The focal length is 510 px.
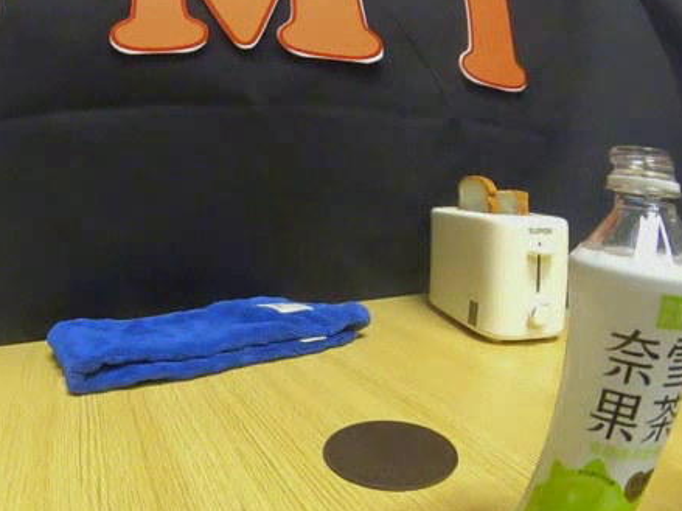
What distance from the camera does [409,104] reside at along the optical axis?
694 millimetres

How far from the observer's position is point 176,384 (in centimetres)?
46.4

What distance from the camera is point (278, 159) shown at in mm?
654

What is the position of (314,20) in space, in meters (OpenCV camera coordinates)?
(-0.003, -0.368, 0.630)

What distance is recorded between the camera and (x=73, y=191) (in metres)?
0.544

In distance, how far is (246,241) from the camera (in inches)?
25.99

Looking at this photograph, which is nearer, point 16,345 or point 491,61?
point 16,345

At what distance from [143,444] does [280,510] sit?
138 millimetres

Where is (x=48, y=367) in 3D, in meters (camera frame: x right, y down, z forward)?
(-0.330, 0.142, 0.481)

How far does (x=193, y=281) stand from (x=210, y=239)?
0.068 meters

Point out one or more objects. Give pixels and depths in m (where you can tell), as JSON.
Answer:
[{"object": "folded blue towel", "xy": [207, 340], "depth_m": 0.518}, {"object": "dark round coaster", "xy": [389, 455], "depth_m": 0.332}, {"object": "wooden table", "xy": [83, 469], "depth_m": 0.283}, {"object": "uncapped bottle", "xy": [603, 423]}, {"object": "cream toaster", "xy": [499, 267], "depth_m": 0.557}]

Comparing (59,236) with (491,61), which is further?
(491,61)

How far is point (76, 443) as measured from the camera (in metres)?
0.320

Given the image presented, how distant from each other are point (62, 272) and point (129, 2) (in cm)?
42.2

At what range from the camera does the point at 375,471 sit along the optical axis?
0.310 metres

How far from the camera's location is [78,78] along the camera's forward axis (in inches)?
20.50

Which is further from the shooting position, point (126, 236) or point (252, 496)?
point (126, 236)

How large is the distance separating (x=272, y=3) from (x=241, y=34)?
7.5 centimetres
